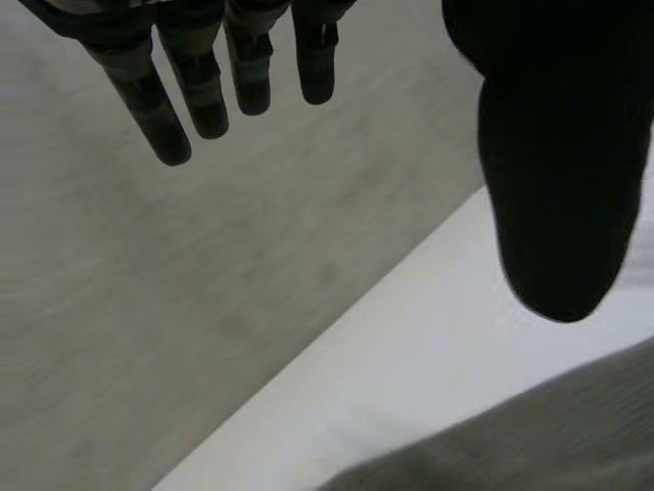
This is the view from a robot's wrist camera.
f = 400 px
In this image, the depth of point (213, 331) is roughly 597 mm.
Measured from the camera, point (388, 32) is 830 mm away.
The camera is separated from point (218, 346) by 597 mm.
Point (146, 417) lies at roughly 543 mm from the camera.
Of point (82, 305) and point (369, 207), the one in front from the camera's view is point (82, 305).
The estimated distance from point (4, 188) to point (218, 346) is 347 mm.
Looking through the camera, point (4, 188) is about 510 mm away.
